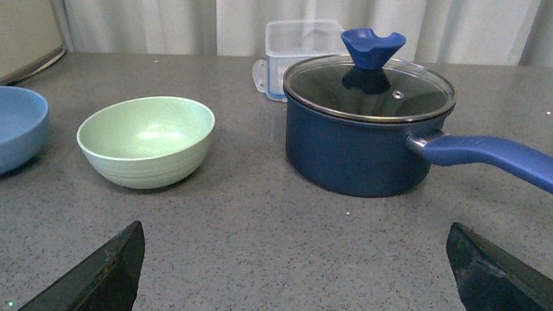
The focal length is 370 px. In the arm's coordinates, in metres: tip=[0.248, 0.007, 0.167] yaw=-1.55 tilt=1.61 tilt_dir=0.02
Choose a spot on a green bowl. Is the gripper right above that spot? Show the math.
Green bowl: at (145, 143)
Where the gripper would land: below the image
Gap right in the image ≈ -0.141 m
Gap up in the image ≈ 0.299 m
Image right, in the arm's axes = (cos(yaw), sin(yaw)) = (cos(-1.55), sin(-1.55)) = (0.021, -1.000)
Image up, in the arm's axes = (-sin(yaw), cos(yaw)) = (1.000, 0.021)
Move = gap right * image right + gap up * image up = -0.141 * (0.021, -1.000) + 0.299 * (1.000, 0.021) = (0.296, 0.147) m
Goal = tip + move = (0.248, 0.007) + (0.296, 0.147) = (0.544, 0.154) m
Length of the move = sqrt(0.296^2 + 0.147^2) = 0.330 m
Lined up (within 0.02 m)? 0.330 >= 0.02, so no
